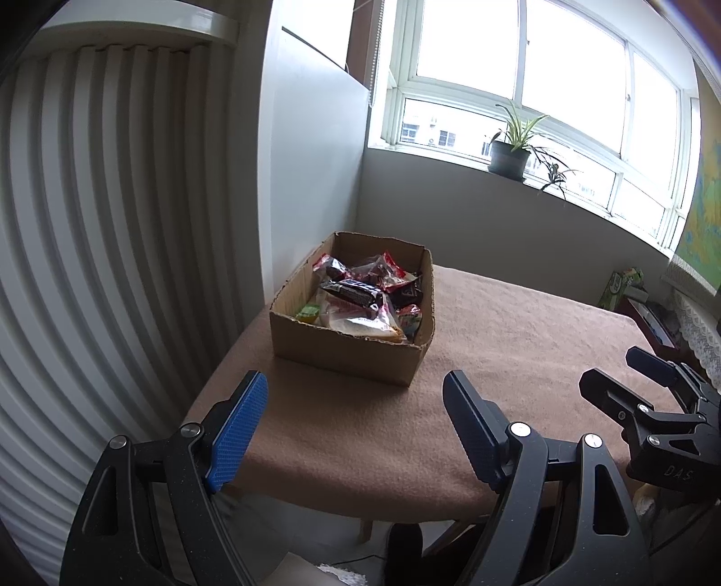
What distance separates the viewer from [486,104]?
116.4 cm

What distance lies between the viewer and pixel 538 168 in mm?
1280

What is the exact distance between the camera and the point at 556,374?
30.7 centimetres

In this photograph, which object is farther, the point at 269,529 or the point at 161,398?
the point at 269,529

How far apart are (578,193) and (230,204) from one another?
1.975 m

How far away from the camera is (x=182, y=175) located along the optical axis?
11.72 inches

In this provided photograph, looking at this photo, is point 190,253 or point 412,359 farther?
point 190,253

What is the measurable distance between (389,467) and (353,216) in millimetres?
818

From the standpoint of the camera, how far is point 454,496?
0.186m

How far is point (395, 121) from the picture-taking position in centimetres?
133.2

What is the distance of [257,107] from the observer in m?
0.233

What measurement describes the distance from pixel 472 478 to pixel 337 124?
651mm

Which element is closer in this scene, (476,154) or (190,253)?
(190,253)

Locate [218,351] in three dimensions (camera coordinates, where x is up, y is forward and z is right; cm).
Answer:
(-10.0, 47.6, -25.9)

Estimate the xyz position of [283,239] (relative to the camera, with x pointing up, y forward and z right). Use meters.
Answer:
(0.093, 0.416, -0.112)

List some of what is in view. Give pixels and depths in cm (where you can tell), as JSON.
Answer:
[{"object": "potted plant", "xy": [512, 151], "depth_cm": 69.4}, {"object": "open cardboard box", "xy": [351, 355], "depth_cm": 26.9}, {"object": "tan cloth", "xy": [495, 342], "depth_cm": 36.3}, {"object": "white ribbed radiator", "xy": [90, 270]}]

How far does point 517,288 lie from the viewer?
1.662 feet

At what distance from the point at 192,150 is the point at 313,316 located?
0.910 ft
